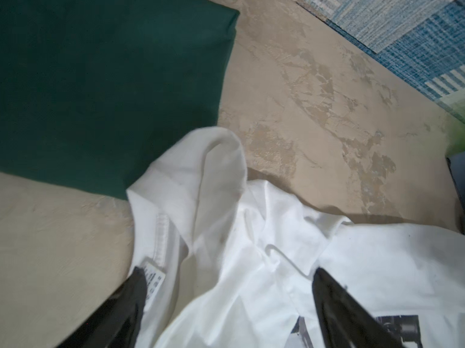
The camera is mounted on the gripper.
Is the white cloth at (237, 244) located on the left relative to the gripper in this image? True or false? False.
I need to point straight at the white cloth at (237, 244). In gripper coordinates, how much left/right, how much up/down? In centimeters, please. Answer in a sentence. The in-plane displacement from the gripper axis to the white cloth at (237, 244) amounts to 1.0 cm to the right and 8.1 cm down.
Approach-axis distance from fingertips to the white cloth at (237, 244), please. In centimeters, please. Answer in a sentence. The white cloth at (237, 244) lies ahead of the gripper tips, along the gripper axis, by 9.2 cm.
